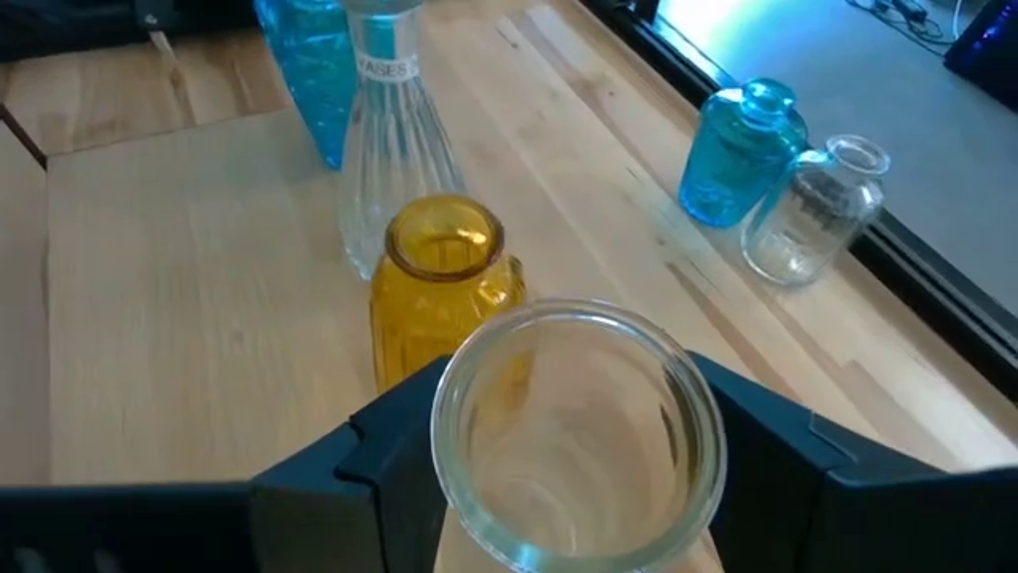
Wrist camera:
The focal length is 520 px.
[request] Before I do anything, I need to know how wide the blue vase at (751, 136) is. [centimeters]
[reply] 6.4 cm
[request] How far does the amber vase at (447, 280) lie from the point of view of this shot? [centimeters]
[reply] 15.2 cm
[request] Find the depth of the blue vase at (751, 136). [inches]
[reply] 13.1 in
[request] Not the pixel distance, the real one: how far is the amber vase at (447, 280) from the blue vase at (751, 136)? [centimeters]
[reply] 26.6 cm
